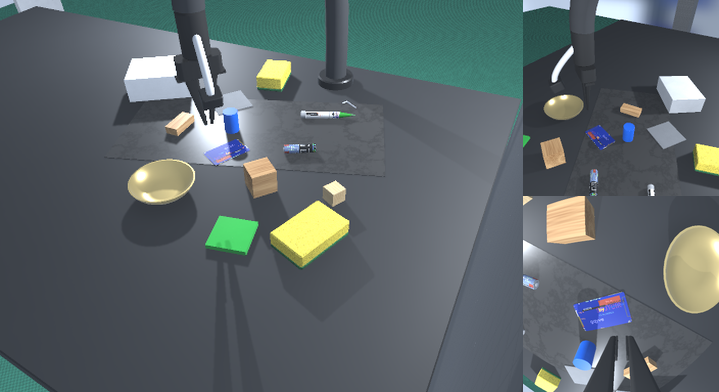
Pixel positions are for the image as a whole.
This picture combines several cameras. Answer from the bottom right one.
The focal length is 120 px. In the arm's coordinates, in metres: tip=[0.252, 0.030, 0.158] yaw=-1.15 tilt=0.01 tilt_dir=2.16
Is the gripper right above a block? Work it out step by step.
Block: pixel (570, 221)
Going straight down, the gripper lands at: (622, 298)
Error right in the image ≈ -0.053 m
Error up in the image ≈ 0.106 m
Image right, in the arm's axes = (cos(yaw), sin(yaw)) = (cos(-1.15), sin(-1.15)) = (0.408, -0.913)
Image up, in the arm's axes = (-sin(yaw), cos(yaw)) = (0.913, 0.408)
Move = error right × image right + error up × image up = -0.053 × (0.408, -0.913) + 0.106 × (0.913, 0.408) = (0.075, 0.092) m
Goal = tip + move = (0.252, 0.030) + (0.075, 0.092) = (0.327, 0.122) m
Length of the move = √(0.075² + 0.092²) = 0.119 m
Lined up (within 0.02 m)? 0.119 ≥ 0.02, so no
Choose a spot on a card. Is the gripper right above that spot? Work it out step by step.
Card: pixel (603, 312)
Going straight down, the gripper lands at: (622, 298)
Error right in the image ≈ -0.029 m
Error up in the image ≈ -0.023 m
Image right, in the arm's axes = (cos(yaw), sin(yaw)) = (cos(-1.15), sin(-1.15)) = (0.408, -0.913)
Image up, in the arm's axes = (-sin(yaw), cos(yaw)) = (0.913, 0.408)
Move = error right × image right + error up × image up = -0.029 × (0.408, -0.913) + (-0.023) × (0.913, 0.408) = (-0.033, 0.017) m
Goal = tip + move = (0.252, 0.030) + (-0.033, 0.017) = (0.219, 0.047) m
Length of the move = √((-0.033)² + 0.017²) = 0.037 m
Lined up (within 0.02 m)? 0.037 ≥ 0.02, so no
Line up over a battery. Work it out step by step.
Battery: pixel (524, 279)
Going straight down, the gripper lands at: (622, 298)
Error right in the image ≈ -0.161 m
Error up in the image ≈ 0.039 m
Image right, in the arm's axes = (cos(yaw), sin(yaw)) = (cos(-1.15), sin(-1.15)) = (0.408, -0.913)
Image up, in the arm's axes = (-sin(yaw), cos(yaw)) = (0.913, 0.408)
Move = error right × image right + error up × image up = -0.161 × (0.408, -0.913) + 0.039 × (0.913, 0.408) = (-0.030, 0.163) m
Goal = tip + move = (0.252, 0.030) + (-0.030, 0.163) = (0.222, 0.193) m
Length of the move = √((-0.030)² + 0.163²) = 0.166 m
Already lined up (within 0.02 m)? 0.166 ≥ 0.02, so no
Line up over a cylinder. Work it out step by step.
Cylinder: pixel (585, 355)
Going straight down, the gripper lands at: (622, 298)
Error right in the image ≈ -0.061 m
Error up in the image ≈ -0.087 m
Image right, in the arm's axes = (cos(yaw), sin(yaw)) = (cos(-1.15), sin(-1.15)) = (0.408, -0.913)
Image up, in the arm's axes = (-sin(yaw), cos(yaw)) = (0.913, 0.408)
Move = error right × image right + error up × image up = -0.061 × (0.408, -0.913) + (-0.087) × (0.913, 0.408) = (-0.104, 0.020) m
Goal = tip + move = (0.252, 0.030) + (-0.104, 0.020) = (0.148, 0.050) m
Length of the move = √((-0.104)² + 0.020²) = 0.106 m
Already lined up (within 0.02 m)? 0.106 ≥ 0.02, so no
